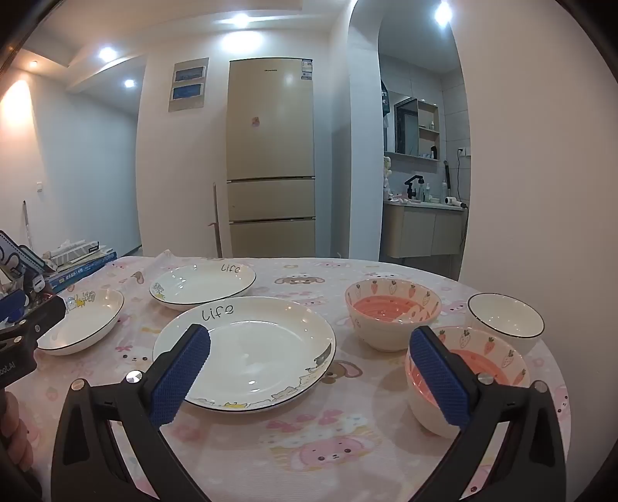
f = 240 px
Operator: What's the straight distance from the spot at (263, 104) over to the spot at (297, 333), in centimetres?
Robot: roughly 135.1 centimetres
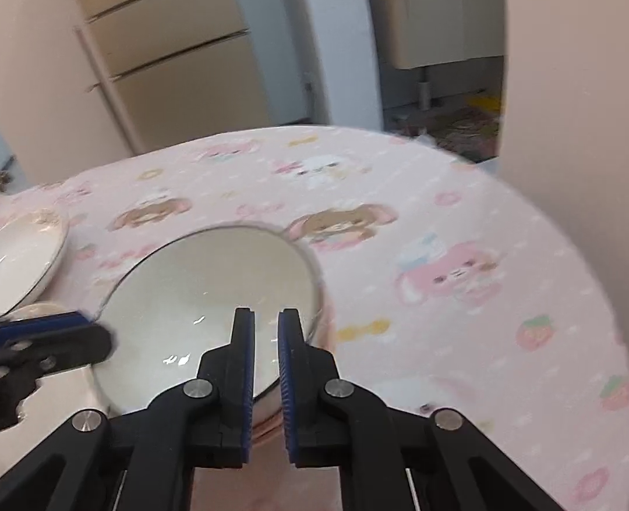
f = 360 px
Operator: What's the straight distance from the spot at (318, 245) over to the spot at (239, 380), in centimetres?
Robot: roughly 21.6 centimetres
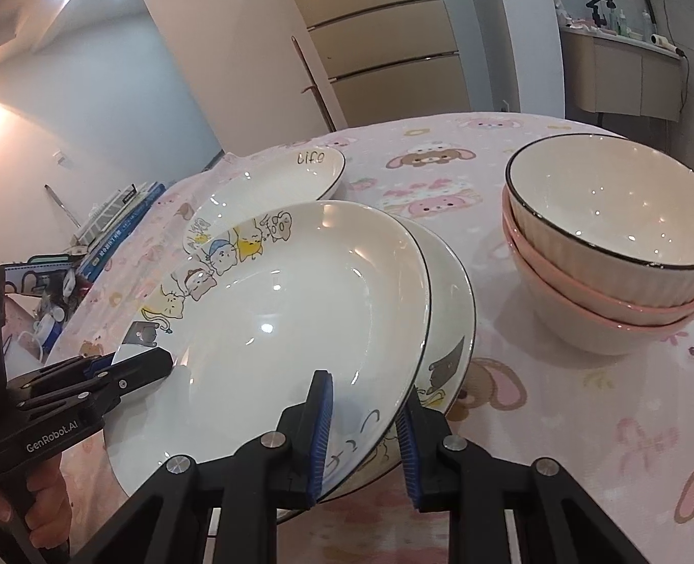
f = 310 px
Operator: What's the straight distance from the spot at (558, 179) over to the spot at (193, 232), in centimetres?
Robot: roughly 35.8 centimetres
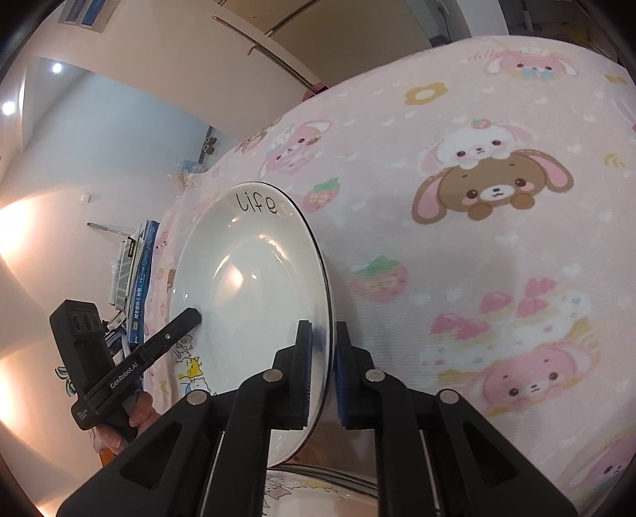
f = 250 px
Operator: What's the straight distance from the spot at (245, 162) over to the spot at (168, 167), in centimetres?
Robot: roughly 279.8 centimetres
